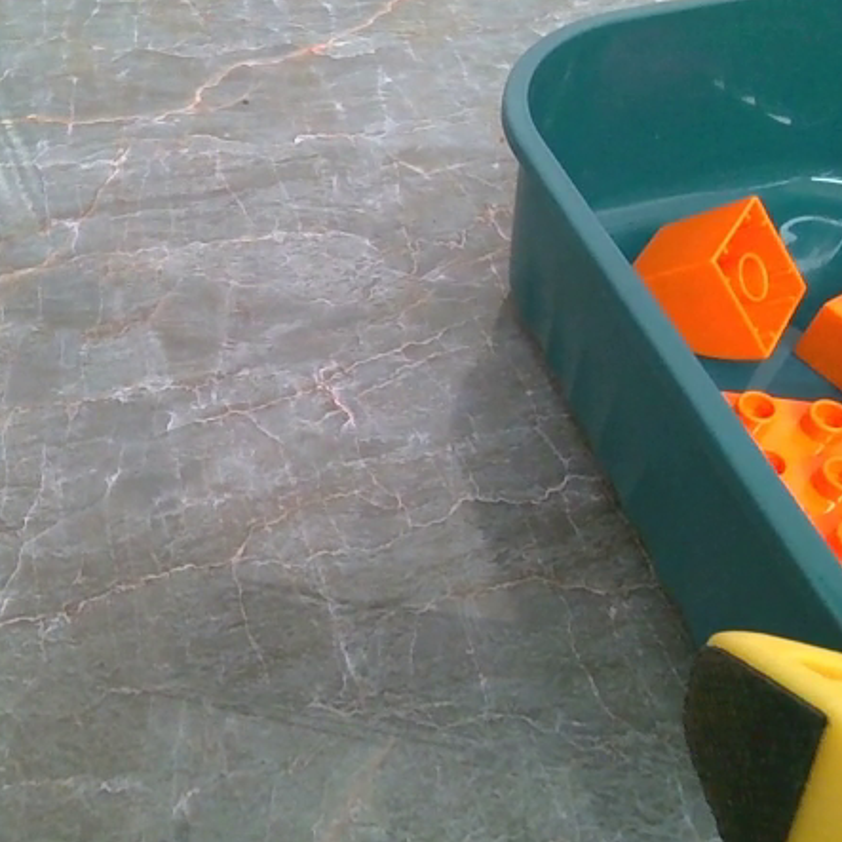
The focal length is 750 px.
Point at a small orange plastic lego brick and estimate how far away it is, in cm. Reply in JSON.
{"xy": [719, 270], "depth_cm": 18.5}
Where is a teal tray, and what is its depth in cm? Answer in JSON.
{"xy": [652, 114], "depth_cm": 20.9}
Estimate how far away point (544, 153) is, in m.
0.158
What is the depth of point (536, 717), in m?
0.153
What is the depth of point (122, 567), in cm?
17.8
